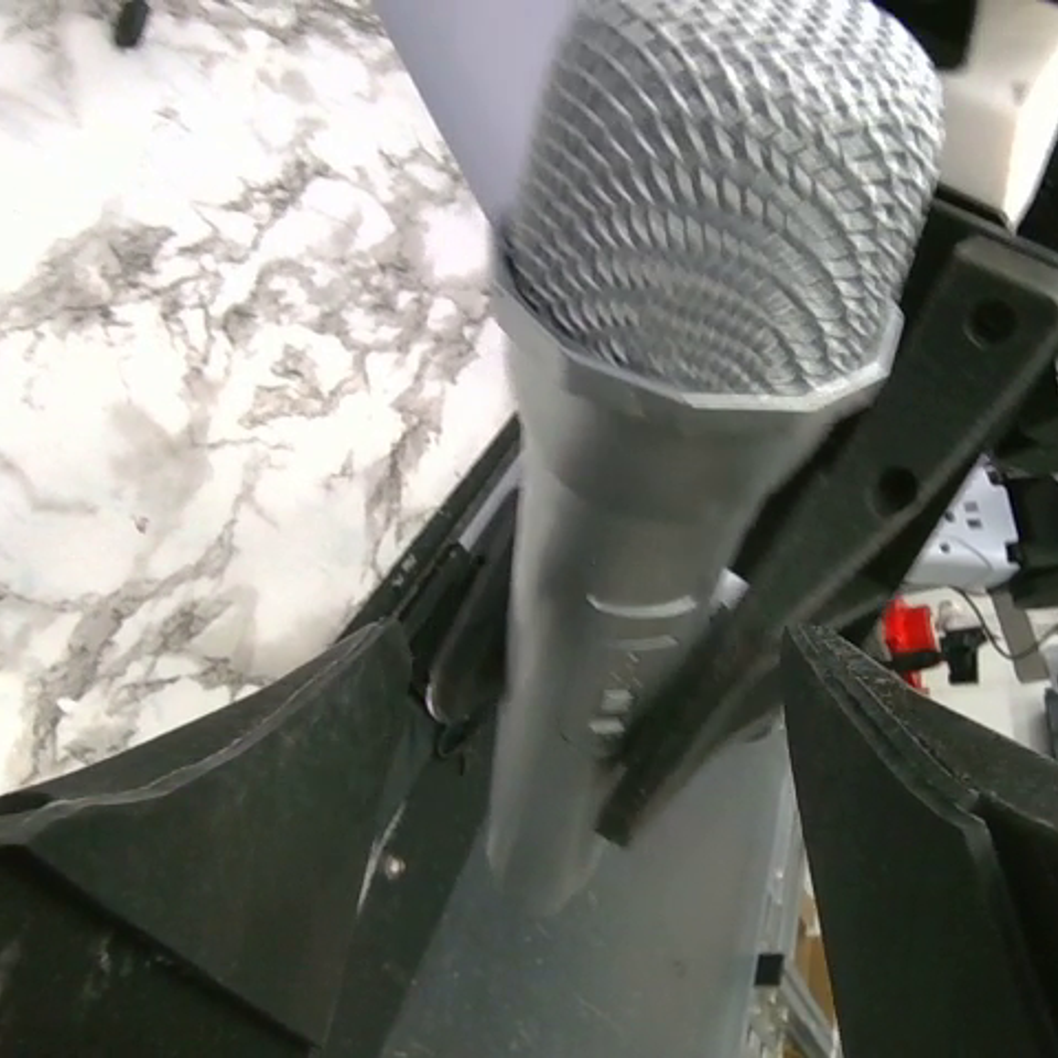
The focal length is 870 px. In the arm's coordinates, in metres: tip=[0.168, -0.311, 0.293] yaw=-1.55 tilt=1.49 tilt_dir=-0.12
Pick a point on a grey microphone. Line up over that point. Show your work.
Grey microphone: pixel (710, 230)
Where the gripper would land: (599, 648)
Offset right in the picture ≈ -0.064 m (measured in the arm's xy plane; from this camera angle, the point appears right of the landing spot)
Offset up in the picture ≈ 0.006 m
Picture right, in the arm's axes = (cos(yaw), sin(yaw)) = (cos(-1.55), sin(-1.55)) = (0.021, -1.000)
Picture up, in the arm's axes = (-sin(yaw), cos(yaw)) = (1.000, 0.021)
Move = offset right × picture right + offset up × picture up = -0.064 × (0.021, -1.000) + 0.006 × (1.000, 0.021) = (0.005, 0.064) m
Target = tip + move = (0.168, -0.311) + (0.005, 0.064) = (0.173, -0.247) m
Distance to move = √(0.005² + 0.064²) = 0.064 m
Lined up to begin with (within 0.02 m)? 0.064 ≥ 0.02, so no
